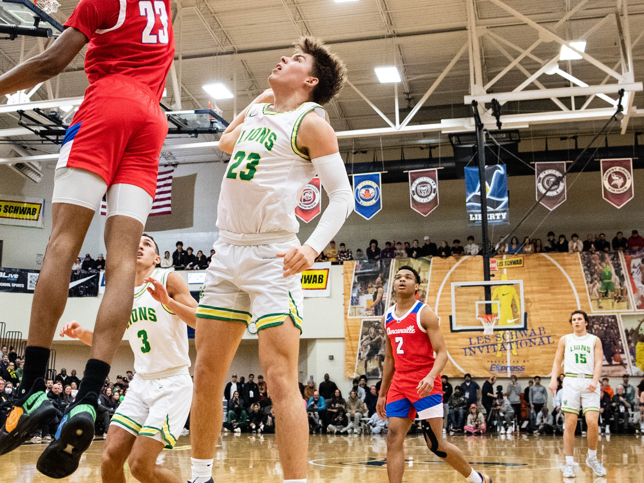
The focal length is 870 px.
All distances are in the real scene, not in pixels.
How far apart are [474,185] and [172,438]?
723 inches

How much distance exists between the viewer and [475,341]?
24.2 meters

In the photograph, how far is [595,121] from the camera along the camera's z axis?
1116 inches

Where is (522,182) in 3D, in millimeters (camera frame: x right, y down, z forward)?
(6320, -1924, 28638)

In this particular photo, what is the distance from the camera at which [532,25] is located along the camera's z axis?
58.7 ft

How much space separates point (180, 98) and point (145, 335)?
1663 centimetres

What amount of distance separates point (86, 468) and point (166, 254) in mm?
18661

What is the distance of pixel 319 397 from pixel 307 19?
31.4ft

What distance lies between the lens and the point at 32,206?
28.4 meters

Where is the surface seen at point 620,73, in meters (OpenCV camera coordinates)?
(6.91, -3.94, 20.96)

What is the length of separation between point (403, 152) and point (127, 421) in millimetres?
25749

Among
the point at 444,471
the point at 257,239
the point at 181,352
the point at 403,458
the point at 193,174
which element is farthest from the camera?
the point at 193,174

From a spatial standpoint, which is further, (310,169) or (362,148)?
(362,148)

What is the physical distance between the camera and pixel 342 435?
73.3ft

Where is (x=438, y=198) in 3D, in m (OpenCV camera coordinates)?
(3.46, -1.33, 26.79)

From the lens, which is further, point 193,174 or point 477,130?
point 193,174

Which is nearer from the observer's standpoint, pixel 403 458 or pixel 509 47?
pixel 403 458

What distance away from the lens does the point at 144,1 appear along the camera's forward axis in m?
3.35

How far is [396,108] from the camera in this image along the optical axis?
67.0 ft

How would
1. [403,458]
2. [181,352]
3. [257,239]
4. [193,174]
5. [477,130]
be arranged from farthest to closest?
[193,174] > [477,130] > [403,458] > [181,352] > [257,239]

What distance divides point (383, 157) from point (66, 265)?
26.9 m

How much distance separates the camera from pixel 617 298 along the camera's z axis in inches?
939

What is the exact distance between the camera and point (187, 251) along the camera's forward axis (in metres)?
27.3
